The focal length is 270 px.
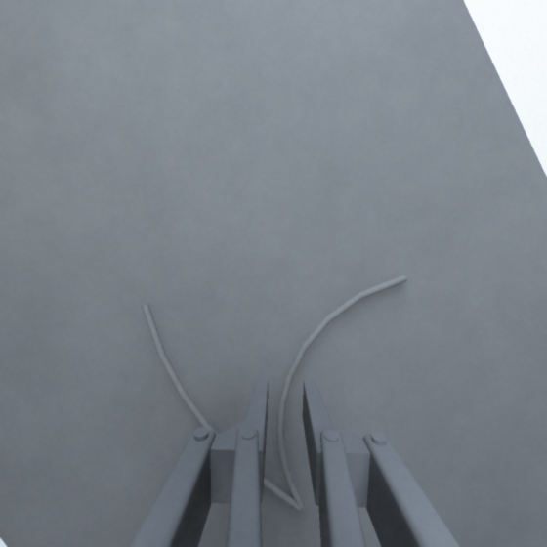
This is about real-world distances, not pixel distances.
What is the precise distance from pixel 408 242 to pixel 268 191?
0.107 meters

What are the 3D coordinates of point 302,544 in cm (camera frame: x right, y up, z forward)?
(2.4, -23.0, 22.6)

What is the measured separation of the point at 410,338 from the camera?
7.87 inches

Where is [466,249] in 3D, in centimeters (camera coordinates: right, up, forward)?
(13.8, 1.7, 19.0)

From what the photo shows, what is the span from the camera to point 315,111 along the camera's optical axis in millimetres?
183

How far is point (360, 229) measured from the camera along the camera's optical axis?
0.191 m

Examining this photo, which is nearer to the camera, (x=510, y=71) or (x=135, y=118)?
(x=135, y=118)

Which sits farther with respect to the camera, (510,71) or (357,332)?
(510,71)

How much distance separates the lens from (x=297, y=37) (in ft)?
0.581

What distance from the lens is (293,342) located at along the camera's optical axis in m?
0.204

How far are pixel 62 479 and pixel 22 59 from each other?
1.071 ft

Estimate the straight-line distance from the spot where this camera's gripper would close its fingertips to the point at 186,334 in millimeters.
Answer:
110

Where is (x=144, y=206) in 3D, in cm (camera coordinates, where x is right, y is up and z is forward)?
(-9.5, 4.9, 19.5)

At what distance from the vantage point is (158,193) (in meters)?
0.194

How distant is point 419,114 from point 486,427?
23.7cm

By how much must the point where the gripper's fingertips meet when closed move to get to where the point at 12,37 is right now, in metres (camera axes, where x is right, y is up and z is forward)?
(-0.186, 0.222, 0.058)

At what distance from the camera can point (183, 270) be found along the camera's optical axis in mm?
200

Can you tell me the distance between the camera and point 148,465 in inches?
8.74

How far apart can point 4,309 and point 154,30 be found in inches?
9.22

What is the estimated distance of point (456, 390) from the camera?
0.204 metres

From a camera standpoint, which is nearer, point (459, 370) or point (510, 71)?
point (459, 370)

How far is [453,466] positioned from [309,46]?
1.078ft

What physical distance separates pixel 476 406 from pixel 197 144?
11.23 inches

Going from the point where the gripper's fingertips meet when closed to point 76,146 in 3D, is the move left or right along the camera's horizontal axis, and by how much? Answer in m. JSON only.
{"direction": "left", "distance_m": 0.147}
